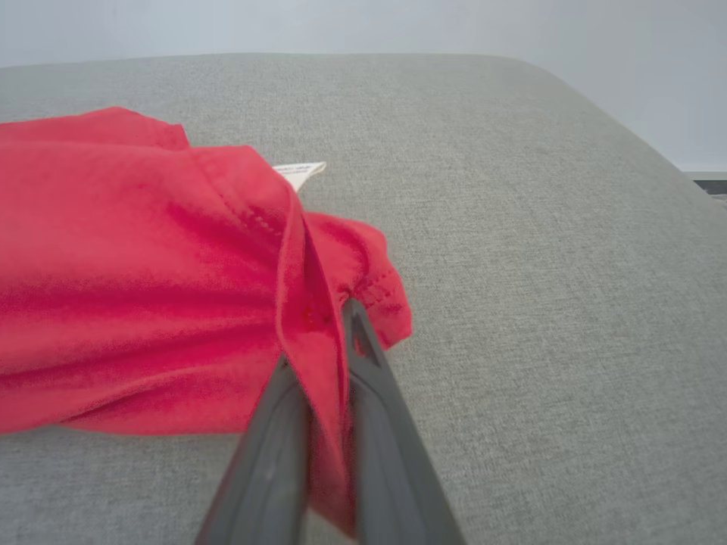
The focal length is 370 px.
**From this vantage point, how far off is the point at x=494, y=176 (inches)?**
Approx. 8.6 inches.

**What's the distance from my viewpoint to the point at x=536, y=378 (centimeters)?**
Approx. 14.1 centimeters.

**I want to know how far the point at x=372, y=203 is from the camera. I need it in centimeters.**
Approx. 18.7 centimeters.

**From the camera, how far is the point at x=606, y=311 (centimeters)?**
Approx. 16.6 centimeters.

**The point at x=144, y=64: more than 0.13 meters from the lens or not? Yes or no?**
Yes.

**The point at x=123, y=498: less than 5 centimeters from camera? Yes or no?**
No.

